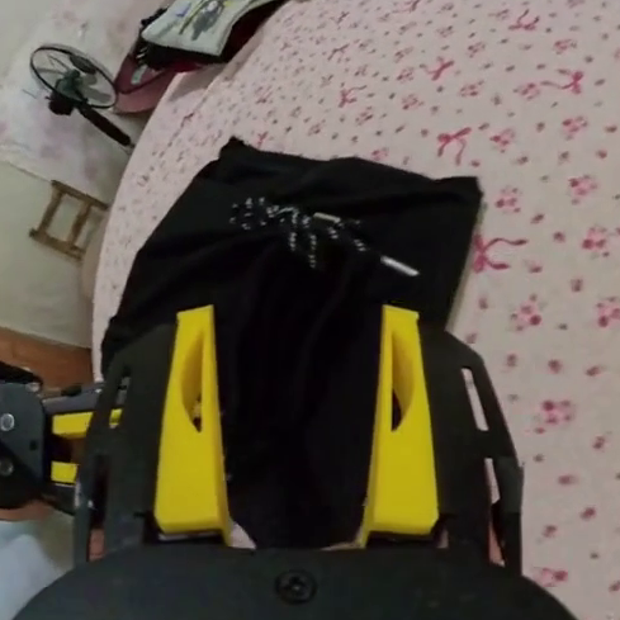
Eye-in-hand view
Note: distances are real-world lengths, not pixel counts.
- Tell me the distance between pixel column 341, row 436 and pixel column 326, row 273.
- roughly 4.1 inches
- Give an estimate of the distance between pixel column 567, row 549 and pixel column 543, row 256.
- It's about 6.0 inches.
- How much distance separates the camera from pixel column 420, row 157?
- Close to 9.4 inches.
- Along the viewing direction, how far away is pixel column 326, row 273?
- That's 9.1 inches.
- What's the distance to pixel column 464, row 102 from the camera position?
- About 9.0 inches from the camera.
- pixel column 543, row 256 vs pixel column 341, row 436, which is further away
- That would be pixel column 341, row 436.
